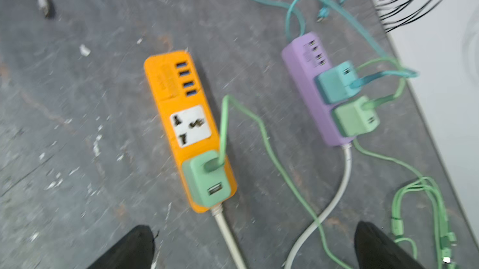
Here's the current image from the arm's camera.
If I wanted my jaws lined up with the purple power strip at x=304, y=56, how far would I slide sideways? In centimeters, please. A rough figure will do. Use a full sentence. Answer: Measured left/right from the fingertips, the purple power strip at x=304, y=56 sits 8 cm to the right.
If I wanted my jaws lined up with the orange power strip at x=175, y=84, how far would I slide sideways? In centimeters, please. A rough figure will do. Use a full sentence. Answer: Measured left/right from the fingertips, the orange power strip at x=175, y=84 sits 8 cm to the left.
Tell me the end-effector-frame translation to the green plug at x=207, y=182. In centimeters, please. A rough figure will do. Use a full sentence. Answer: Measured from the fingertips in the tool frame, the green plug at x=207, y=182 lies 4 cm to the left, 6 cm down and 9 cm forward.
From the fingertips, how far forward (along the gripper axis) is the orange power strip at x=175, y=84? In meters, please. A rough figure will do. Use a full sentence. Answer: Along the gripper's pointing direction, the orange power strip at x=175, y=84 lies ahead of the fingertips by 0.16 m.
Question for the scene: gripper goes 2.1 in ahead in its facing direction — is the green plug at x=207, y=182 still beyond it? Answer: Yep.
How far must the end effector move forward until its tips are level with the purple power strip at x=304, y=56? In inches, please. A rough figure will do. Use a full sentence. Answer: Ignoring sideways offset, the purple power strip at x=304, y=56 is ahead of the fingertips along the gripper's pointing direction by 10 in.
